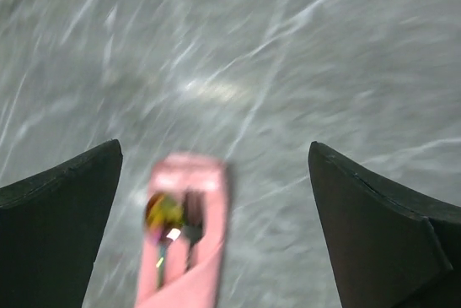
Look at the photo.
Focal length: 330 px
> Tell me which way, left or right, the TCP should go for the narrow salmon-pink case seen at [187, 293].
Left.
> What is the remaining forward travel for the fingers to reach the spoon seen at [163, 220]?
~53mm.
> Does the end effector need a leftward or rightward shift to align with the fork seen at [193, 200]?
Left.
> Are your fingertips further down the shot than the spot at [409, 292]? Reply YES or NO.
NO.
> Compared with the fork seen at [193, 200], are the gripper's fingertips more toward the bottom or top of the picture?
Top.
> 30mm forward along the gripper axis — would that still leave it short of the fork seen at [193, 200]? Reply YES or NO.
YES.
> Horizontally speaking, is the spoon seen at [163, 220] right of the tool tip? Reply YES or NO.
NO.
